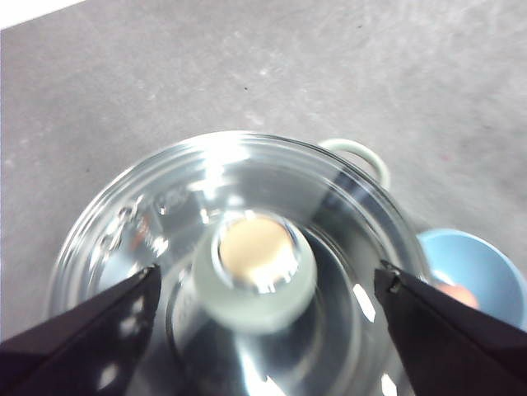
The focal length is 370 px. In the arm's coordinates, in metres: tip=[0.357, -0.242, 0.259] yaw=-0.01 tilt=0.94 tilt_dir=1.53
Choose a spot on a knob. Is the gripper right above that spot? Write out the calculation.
Knob: pixel (255, 270)
Spot straight below the gripper: (262, 331)
Gap right in the image ≈ -0.005 m
Gap up in the image ≈ 0.023 m
Image right, in the arm's axes = (cos(yaw), sin(yaw)) = (cos(-0.01), sin(-0.01)) = (1.000, -0.010)
Image up, in the arm's axes = (-sin(yaw), cos(yaw)) = (0.010, 1.000)
Move = gap right · image right + gap up · image up = -0.005 · (1.000, -0.010) + 0.023 · (0.010, 1.000) = (-0.005, 0.023) m
Goal = tip + move = (0.357, -0.242) + (-0.005, 0.023) = (0.352, -0.219) m
Distance to move = √((-0.005)² + 0.023²) = 0.024 m
Lined up (within 0.02 m)? 0.024 ≥ 0.02, so no
